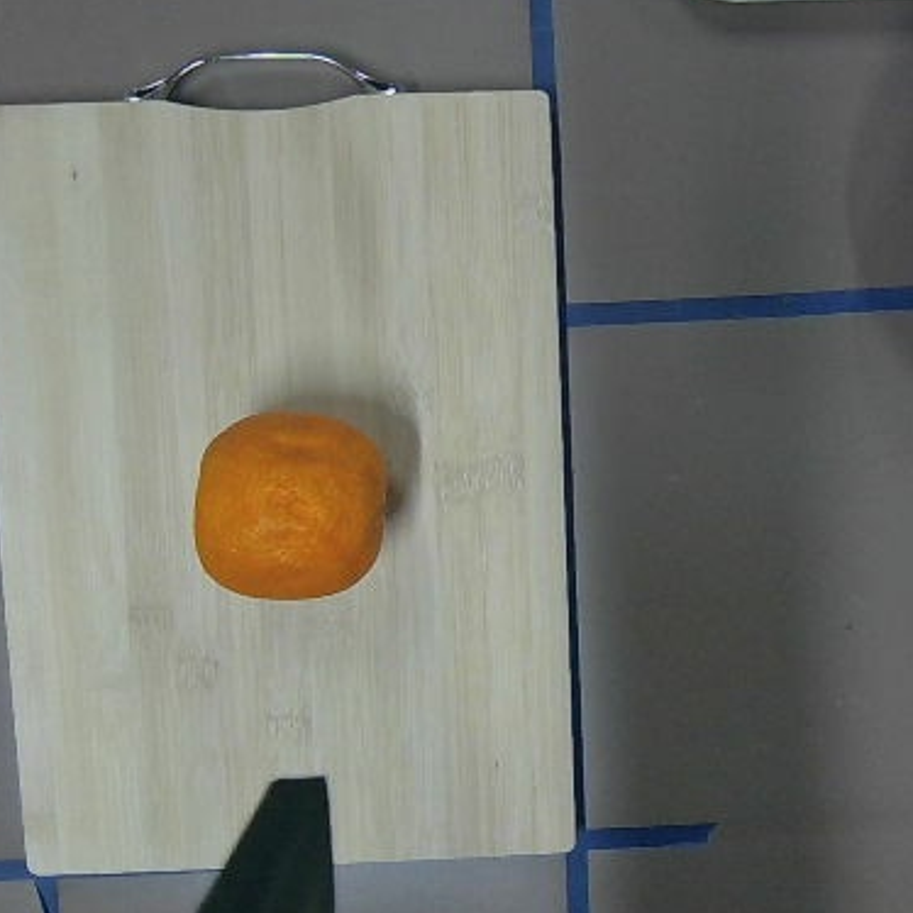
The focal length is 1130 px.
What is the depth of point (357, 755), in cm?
48.9
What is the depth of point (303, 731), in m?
0.487
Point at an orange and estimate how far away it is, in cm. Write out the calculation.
Position in the image: (291, 482)
Endpoints: (195, 499), (383, 513)
Size in the image = sqrt((383 - 195)**2 + (513 - 499)**2) = 189 px
Physical size ~ 7.1 cm
Depth = focal length * physical size / size in the image = 1130 * 7.1 / 189 = 42.4 cm
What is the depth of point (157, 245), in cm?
46.5
